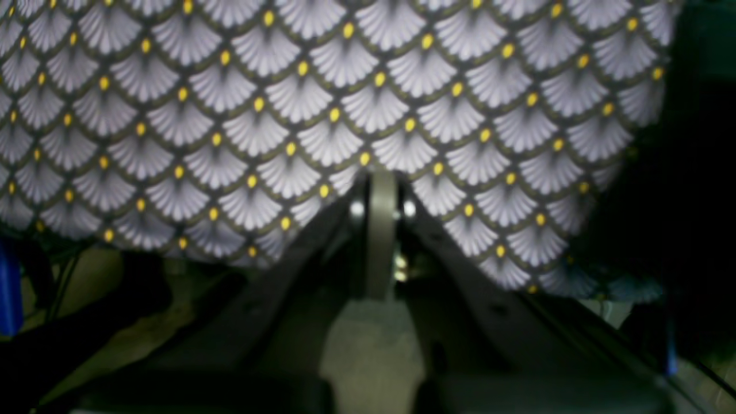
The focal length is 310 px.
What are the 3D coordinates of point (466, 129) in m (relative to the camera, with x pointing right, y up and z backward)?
(0.046, 0.041, -0.157)

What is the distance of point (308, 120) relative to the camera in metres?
0.158

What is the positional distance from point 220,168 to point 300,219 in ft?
0.163

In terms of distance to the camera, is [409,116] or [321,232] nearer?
[321,232]

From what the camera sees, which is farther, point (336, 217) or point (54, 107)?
point (54, 107)

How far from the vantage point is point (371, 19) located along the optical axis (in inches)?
5.83

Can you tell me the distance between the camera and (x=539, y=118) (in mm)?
155

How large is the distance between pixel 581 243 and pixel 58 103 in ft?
0.931

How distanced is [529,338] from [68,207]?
8.88 inches

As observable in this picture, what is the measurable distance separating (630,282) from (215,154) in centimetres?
23.3

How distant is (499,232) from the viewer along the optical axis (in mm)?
167

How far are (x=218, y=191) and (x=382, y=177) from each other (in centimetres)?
10.5

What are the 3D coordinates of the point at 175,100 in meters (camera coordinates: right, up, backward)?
(-0.102, 0.056, -0.158)

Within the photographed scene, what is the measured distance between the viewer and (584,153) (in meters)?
0.158

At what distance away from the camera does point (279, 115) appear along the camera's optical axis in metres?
0.159

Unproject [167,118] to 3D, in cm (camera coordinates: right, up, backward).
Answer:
(-10.7, 4.7, -16.0)

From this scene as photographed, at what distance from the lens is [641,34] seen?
5.79 inches

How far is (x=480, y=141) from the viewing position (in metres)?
0.158

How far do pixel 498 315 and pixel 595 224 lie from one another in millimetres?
137

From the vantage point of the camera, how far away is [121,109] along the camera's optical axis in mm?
159
